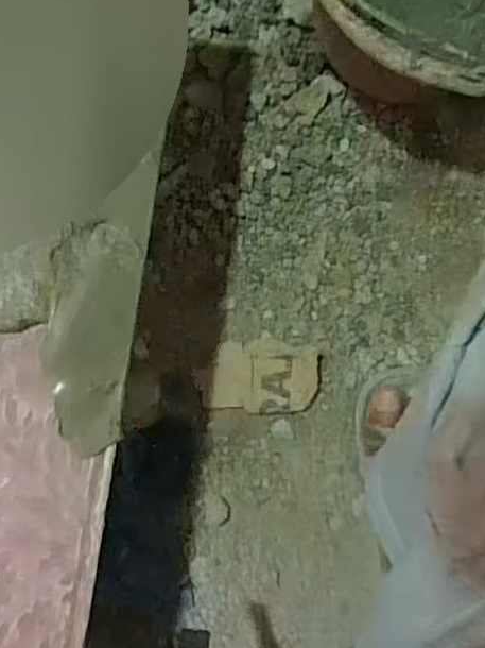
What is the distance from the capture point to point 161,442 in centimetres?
59.3

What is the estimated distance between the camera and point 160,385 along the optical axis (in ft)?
1.943

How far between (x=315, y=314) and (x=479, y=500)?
0.363 meters

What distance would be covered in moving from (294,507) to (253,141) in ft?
1.137

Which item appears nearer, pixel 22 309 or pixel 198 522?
pixel 22 309

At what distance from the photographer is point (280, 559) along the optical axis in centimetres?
60.5

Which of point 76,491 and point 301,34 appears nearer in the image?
point 76,491

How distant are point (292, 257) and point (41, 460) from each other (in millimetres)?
319

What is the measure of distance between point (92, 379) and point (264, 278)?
26.6 cm

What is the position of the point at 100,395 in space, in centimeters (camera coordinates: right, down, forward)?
(-8.6, 4.3, 39.3)

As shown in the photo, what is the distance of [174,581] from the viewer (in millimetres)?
588

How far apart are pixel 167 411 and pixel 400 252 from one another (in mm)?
276

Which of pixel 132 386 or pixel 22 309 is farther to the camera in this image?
pixel 132 386

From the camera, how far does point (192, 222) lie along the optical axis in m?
0.603

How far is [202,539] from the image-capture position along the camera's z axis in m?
0.599

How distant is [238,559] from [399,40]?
1.507 feet

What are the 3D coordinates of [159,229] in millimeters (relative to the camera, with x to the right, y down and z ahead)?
(-77, -88, 600)

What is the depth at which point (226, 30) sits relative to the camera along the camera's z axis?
1.963 ft

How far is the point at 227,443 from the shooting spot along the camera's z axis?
60.6 cm

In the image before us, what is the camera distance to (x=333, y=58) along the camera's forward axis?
23.57 inches

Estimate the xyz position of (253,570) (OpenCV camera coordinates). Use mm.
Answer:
(10, 225, 603)
